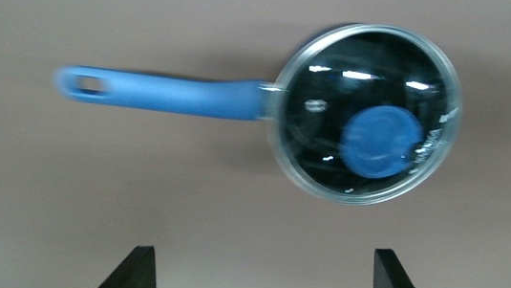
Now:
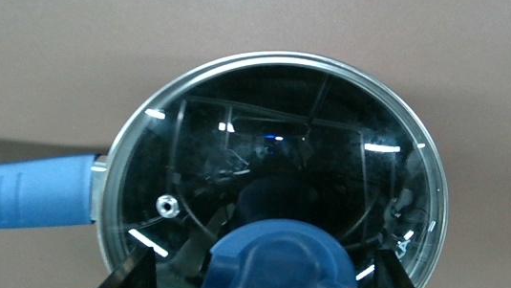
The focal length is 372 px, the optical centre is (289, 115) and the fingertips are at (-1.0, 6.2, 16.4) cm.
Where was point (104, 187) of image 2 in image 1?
[278, 96]
